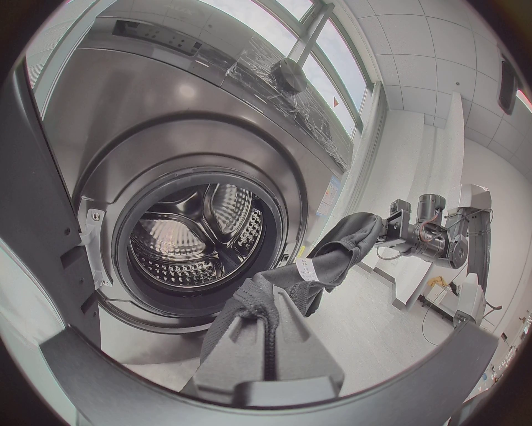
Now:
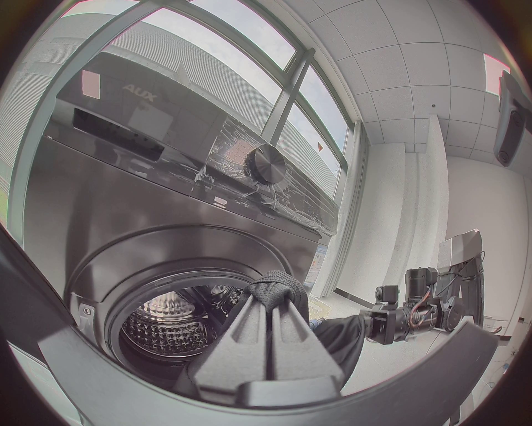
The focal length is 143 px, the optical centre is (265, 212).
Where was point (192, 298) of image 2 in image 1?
[204, 234]
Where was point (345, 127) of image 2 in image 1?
[363, 87]
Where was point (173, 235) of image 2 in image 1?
[199, 125]
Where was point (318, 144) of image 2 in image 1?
[334, 99]
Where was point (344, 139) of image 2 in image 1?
[362, 99]
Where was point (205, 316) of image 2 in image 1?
[215, 255]
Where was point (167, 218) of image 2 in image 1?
[196, 105]
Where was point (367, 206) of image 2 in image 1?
[378, 170]
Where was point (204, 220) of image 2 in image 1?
[231, 113]
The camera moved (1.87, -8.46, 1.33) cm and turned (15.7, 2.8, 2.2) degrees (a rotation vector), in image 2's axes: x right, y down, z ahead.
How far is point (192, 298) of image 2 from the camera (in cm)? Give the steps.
Match in image 1: (204, 234)
Lens distortion: too large to triangulate
Depth ≈ 45.1 cm
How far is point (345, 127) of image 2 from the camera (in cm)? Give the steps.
Match in image 1: (363, 87)
Lens distortion: too large to triangulate
Depth ≈ 200.5 cm
